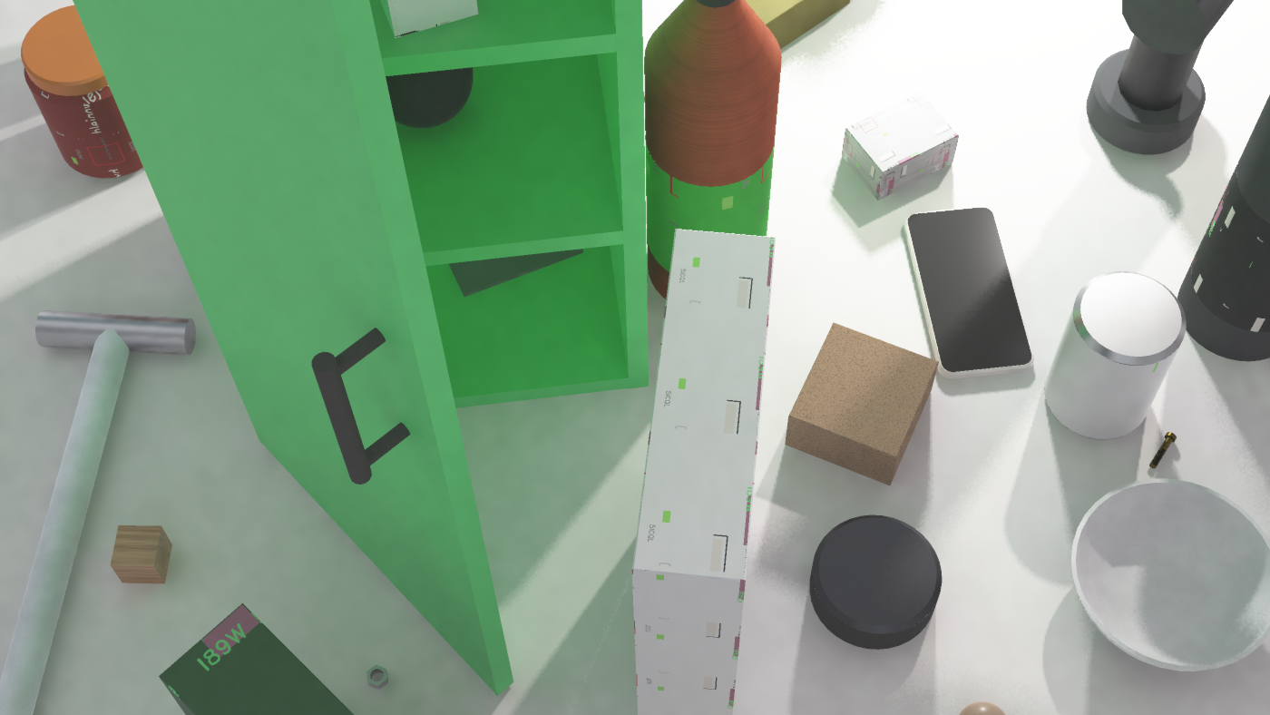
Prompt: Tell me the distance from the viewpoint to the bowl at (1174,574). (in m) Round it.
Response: 1.2 m.

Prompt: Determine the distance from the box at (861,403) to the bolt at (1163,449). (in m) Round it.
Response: 0.2 m.

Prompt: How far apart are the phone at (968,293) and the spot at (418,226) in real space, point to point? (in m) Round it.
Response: 0.4 m.

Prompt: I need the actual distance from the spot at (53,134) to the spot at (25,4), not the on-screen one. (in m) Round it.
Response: 0.2 m.

